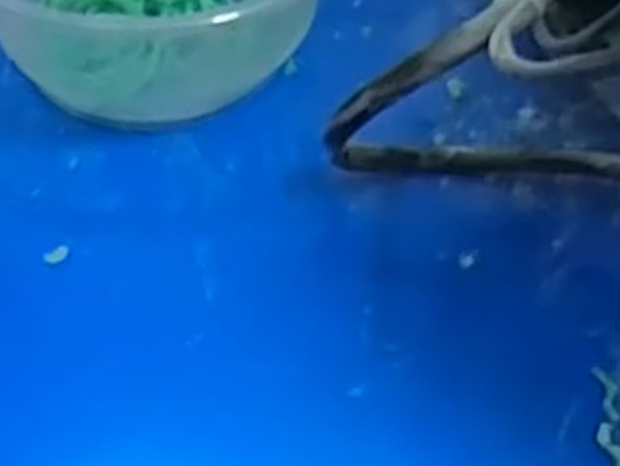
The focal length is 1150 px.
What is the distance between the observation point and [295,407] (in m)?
0.29

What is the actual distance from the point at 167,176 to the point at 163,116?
25mm

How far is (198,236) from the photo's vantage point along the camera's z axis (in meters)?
0.33

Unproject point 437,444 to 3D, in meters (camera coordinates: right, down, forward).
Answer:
(0.031, 0.052, 0.291)

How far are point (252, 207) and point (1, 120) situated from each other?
8.9cm

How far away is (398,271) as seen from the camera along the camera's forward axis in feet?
1.07

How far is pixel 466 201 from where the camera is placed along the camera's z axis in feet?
1.14

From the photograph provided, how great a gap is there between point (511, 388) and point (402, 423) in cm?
3.1

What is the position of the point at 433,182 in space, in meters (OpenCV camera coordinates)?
(0.036, -0.015, 0.350)

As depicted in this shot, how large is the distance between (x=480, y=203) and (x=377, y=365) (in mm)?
68

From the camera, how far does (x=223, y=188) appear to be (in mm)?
345

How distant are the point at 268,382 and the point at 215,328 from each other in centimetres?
2.2

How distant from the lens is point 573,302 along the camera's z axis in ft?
1.06

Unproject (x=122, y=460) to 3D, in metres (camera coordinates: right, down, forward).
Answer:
(-0.047, 0.057, 0.283)

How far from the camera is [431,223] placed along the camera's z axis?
1.114 ft

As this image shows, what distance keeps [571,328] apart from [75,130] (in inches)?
6.29

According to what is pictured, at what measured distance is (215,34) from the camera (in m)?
0.37

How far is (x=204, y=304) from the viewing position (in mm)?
315
